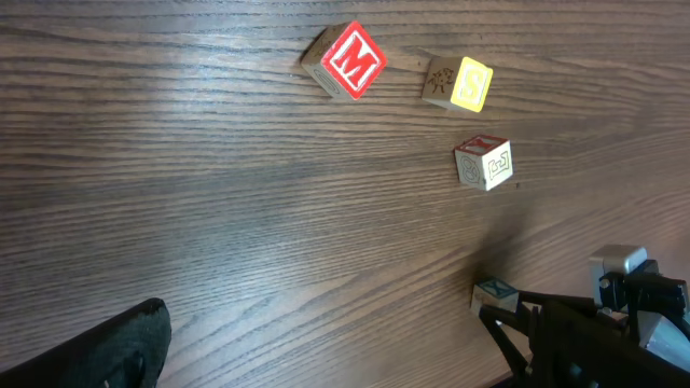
With the gripper opened to 0.02 m, will the block seen at (x=458, y=77) fit between the fingers? Return a boolean.
=> false
Distance of the block seen at (x=458, y=77) from the lens? I need it in meters. Number only.
=> 0.222
